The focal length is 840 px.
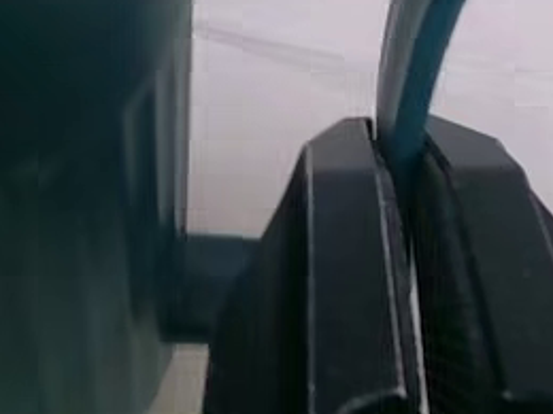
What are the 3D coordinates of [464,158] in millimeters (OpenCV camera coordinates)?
(17, -5, 77)

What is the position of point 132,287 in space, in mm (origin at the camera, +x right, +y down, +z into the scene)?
(-15, 8, 91)

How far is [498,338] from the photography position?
0.062 metres

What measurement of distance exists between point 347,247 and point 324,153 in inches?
0.52

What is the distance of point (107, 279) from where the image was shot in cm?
8.6

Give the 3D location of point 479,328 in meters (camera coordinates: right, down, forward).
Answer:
(0.015, 0.009, 0.063)

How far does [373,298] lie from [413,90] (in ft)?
0.073

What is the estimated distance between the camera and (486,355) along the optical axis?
0.062 metres

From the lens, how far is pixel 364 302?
0.209ft

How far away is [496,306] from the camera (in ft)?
0.207

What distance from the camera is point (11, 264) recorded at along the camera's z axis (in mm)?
76

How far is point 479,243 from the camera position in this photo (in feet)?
0.221

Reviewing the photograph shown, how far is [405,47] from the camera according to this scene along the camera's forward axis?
0.076 meters

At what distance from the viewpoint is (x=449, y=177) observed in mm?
74
